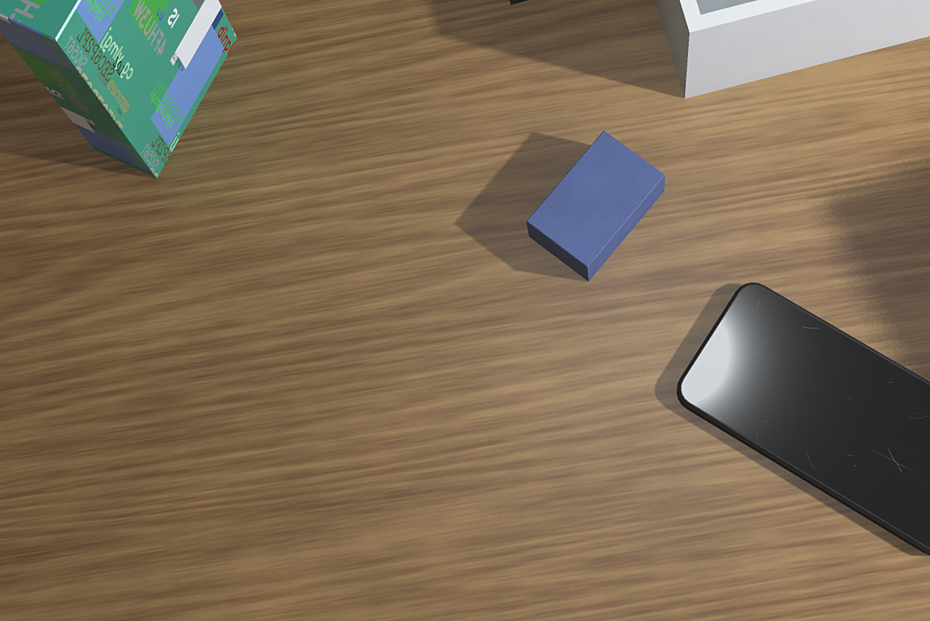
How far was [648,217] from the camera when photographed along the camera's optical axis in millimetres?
845

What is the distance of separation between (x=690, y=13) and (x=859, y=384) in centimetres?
18.6

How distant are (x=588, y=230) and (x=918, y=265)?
157 millimetres

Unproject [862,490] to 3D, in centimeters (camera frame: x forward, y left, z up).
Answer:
(79.0, -18.0, -8.1)

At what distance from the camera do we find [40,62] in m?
0.767

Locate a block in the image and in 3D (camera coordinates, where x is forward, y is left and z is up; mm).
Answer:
[596,205], at (825, -62, 49)

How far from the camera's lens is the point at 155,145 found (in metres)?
0.855

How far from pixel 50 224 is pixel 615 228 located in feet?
0.925

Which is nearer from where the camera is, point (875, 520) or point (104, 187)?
point (875, 520)

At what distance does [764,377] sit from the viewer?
80.9 centimetres

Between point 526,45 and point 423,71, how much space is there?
5.3 cm

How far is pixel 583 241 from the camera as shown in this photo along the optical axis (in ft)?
2.692

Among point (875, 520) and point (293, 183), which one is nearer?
point (875, 520)

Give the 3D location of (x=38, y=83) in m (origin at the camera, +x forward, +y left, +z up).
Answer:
(0.895, 0.218, 0.116)

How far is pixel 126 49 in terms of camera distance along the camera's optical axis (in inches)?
30.84

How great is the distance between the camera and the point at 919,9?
824mm

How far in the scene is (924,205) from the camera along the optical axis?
83.4cm
